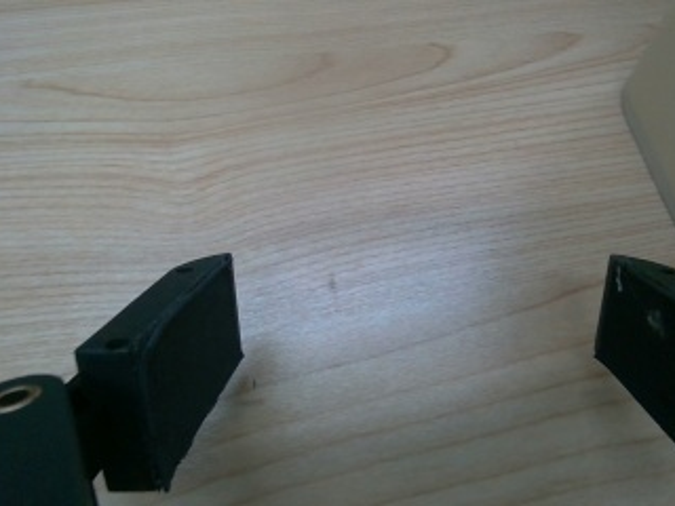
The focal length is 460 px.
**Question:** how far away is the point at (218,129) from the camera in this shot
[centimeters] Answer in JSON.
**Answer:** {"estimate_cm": 15}

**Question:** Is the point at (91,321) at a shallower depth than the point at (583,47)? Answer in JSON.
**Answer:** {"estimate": true}

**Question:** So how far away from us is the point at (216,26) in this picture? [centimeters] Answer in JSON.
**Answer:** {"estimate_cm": 17}

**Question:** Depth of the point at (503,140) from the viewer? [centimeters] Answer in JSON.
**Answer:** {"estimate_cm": 14}

